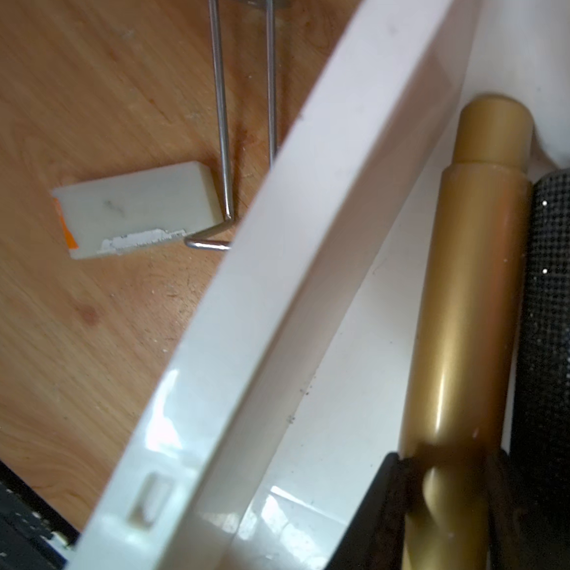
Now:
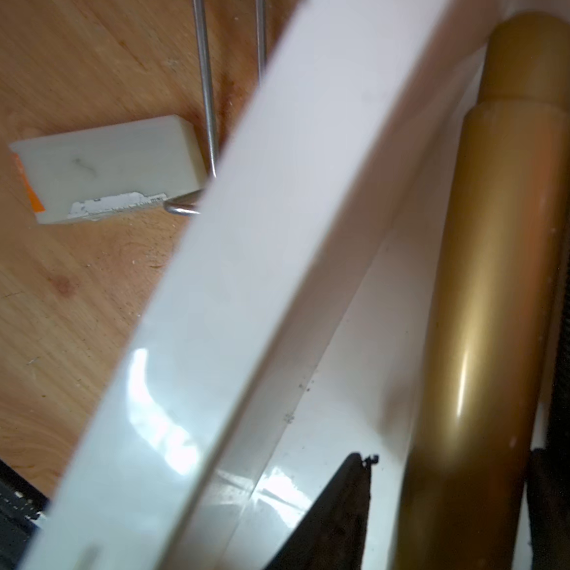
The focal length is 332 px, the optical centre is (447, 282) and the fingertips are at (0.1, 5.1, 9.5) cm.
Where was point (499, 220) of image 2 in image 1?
[468, 255]
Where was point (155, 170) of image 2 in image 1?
[176, 209]
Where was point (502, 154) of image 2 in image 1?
[468, 204]
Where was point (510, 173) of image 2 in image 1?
[474, 218]
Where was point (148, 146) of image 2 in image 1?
[170, 188]
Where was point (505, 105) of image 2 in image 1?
[470, 167]
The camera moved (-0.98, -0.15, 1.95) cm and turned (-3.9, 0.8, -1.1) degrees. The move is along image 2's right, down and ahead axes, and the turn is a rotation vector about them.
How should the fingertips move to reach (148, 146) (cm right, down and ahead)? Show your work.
Same point in image 1: (170, 188)
Lens distortion: small, but non-square pixels can throw off triangulation
Depth: about 21.2 cm
Right of the camera: about -19.2 cm
Down from the camera: about -8.1 cm
From the fingertips = (right, down, depth) - fingertips = (-19.2, -8.1, 21.2) - (0.1, 5.1, 9.5) = (-19.3, -13.2, 11.7) cm
Between the fingers? no
